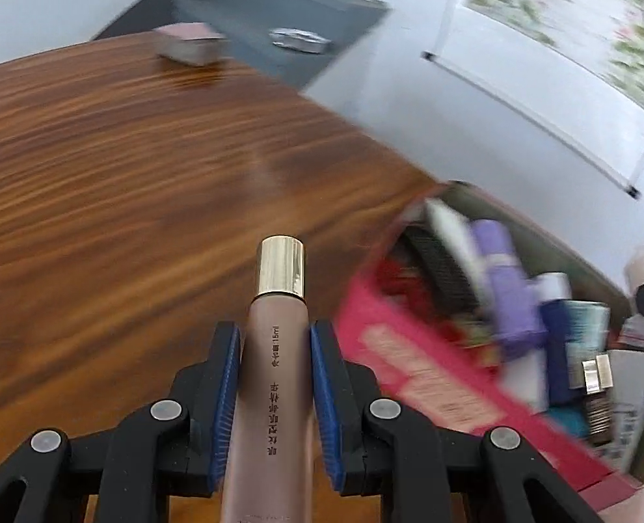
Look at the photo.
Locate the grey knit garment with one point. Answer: not in frame
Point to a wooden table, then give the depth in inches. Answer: 17,220, 10 inches
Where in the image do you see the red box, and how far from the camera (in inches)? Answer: 446,382, 8 inches
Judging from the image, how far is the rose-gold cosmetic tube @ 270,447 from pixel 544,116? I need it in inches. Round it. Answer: approx. 48 inches
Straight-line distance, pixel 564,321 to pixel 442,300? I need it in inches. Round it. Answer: approx. 3 inches
